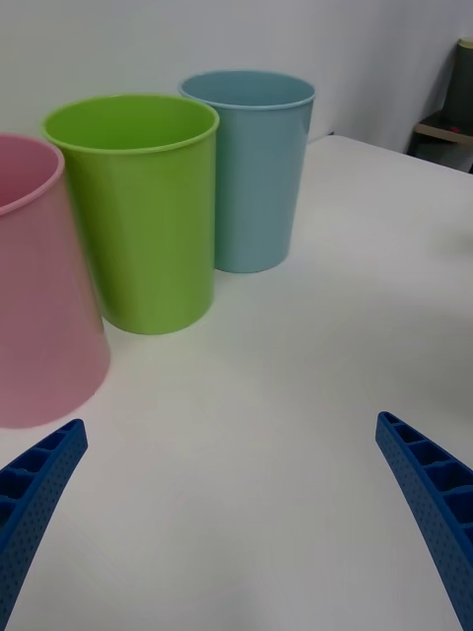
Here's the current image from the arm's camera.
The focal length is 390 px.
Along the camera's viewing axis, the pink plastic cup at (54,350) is 33.0 centimeters out.
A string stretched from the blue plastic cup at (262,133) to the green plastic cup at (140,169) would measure 16.2 centimeters.
